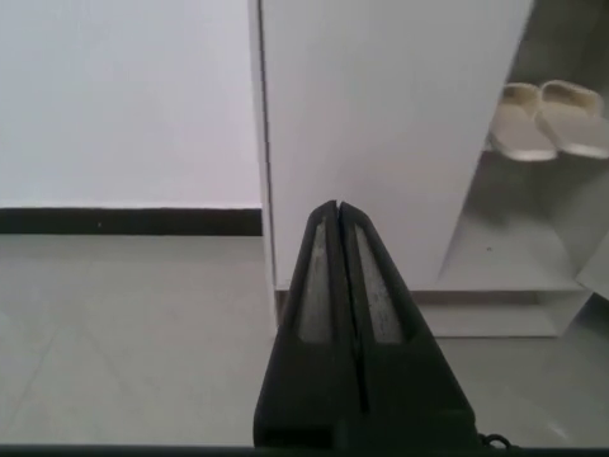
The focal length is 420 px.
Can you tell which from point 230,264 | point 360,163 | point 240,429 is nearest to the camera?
point 360,163

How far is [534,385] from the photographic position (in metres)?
0.609

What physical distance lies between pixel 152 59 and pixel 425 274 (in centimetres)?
49.5

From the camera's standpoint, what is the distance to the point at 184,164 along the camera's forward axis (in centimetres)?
70.9

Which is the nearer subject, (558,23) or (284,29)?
(284,29)

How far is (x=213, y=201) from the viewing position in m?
0.759

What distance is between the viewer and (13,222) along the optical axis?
0.763m

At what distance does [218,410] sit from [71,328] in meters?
0.283

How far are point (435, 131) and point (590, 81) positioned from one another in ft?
1.075

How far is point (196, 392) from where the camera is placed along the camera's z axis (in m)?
0.578

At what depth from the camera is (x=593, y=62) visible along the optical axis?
0.564m

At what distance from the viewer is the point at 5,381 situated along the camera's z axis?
586 millimetres

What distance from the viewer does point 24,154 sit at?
69.2 cm

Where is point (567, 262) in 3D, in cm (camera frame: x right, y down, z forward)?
(38.7, 4.9, 60.2)

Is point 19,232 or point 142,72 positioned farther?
point 19,232

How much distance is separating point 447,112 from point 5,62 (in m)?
0.626

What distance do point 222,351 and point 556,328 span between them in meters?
0.536

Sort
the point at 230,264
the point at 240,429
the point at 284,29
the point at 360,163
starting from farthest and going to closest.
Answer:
the point at 230,264, the point at 240,429, the point at 360,163, the point at 284,29

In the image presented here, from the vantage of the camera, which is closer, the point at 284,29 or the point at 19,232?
the point at 284,29

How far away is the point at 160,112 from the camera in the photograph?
650 millimetres

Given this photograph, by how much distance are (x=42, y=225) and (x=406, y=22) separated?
737 millimetres

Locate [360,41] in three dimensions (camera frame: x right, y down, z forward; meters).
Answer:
(0.047, -0.160, 0.352)

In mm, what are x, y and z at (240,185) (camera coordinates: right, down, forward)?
(-117, -76, 739)
